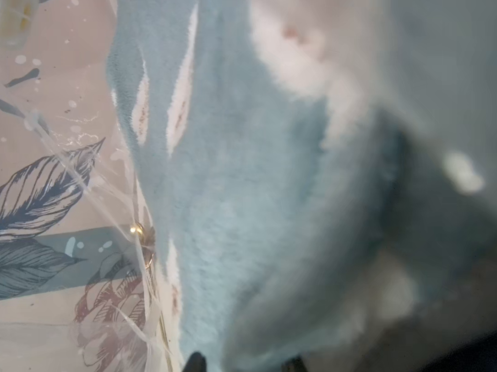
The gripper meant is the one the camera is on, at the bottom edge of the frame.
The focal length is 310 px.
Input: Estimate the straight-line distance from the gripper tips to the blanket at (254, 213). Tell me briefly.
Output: The blanket at (254, 213) is 0.045 meters away.
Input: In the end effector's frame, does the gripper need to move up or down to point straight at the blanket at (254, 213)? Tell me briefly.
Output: Shift up.
